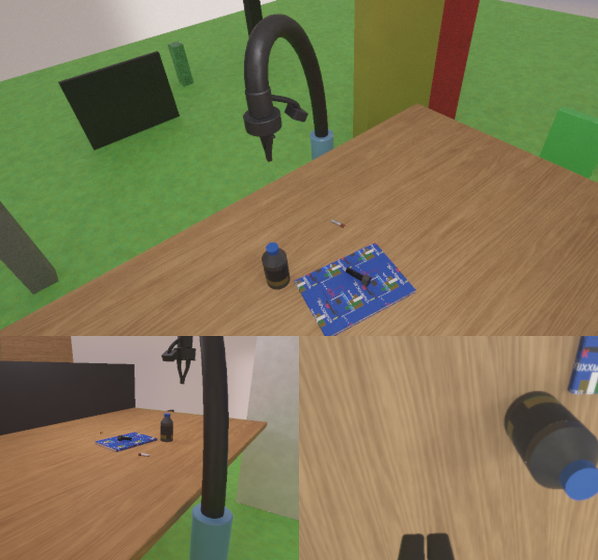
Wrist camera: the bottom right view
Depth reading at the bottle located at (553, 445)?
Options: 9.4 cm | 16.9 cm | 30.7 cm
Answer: 30.7 cm
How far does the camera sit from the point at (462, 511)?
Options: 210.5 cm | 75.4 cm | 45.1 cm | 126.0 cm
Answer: 45.1 cm
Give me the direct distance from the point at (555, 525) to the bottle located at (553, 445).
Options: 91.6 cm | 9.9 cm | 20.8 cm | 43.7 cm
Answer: 20.8 cm
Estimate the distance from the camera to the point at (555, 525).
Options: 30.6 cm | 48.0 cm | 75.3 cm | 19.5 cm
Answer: 48.0 cm
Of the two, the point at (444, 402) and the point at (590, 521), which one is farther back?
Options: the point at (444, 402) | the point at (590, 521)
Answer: the point at (590, 521)
